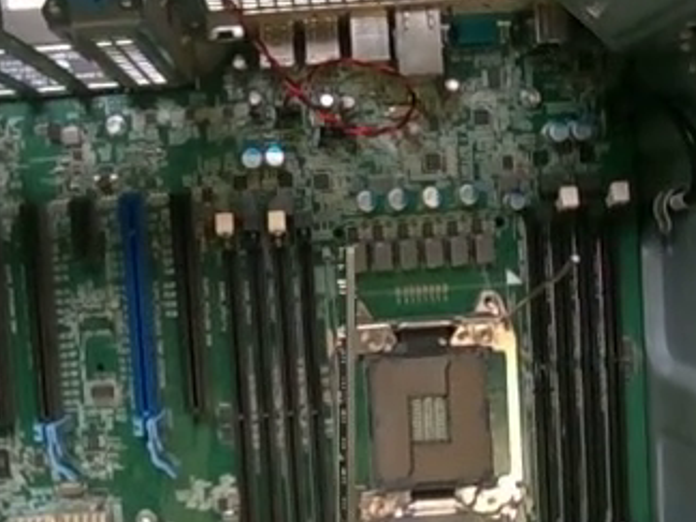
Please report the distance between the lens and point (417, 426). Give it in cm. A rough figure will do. 36
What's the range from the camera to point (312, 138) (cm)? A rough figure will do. 35
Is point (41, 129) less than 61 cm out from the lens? yes
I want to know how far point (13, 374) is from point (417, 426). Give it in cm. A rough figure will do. 17
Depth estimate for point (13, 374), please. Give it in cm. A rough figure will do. 34
